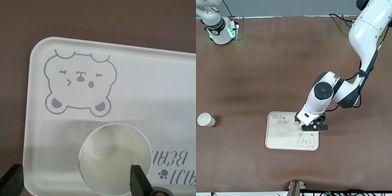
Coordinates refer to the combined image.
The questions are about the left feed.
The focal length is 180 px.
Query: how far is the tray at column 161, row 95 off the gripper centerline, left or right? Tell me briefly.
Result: 12.1 cm right, more or less.
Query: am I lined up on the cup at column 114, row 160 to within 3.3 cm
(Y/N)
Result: N
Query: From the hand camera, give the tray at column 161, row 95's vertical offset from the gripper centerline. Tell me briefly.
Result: Just 6.9 cm up.
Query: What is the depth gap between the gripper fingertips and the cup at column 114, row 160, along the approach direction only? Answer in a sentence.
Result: It's 9.5 cm.
